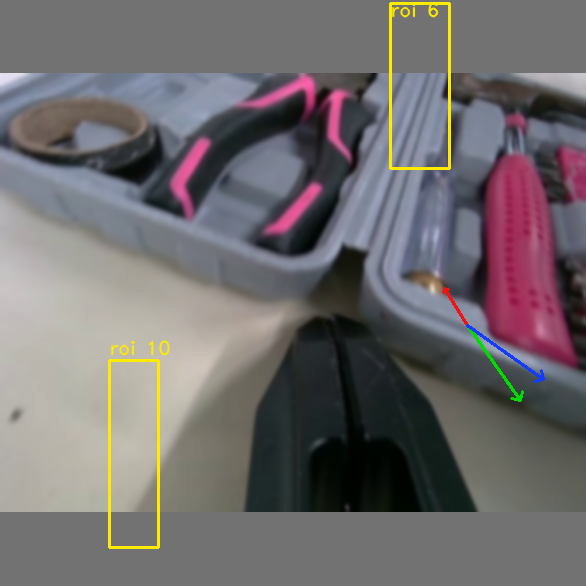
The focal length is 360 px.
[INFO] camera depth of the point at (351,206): 10.6cm
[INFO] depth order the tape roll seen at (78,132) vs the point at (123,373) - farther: the tape roll seen at (78,132)
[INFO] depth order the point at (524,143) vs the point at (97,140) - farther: the point at (524,143)
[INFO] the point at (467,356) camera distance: 8.7cm
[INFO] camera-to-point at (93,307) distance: 9.9cm
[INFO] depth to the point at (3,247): 10.6cm
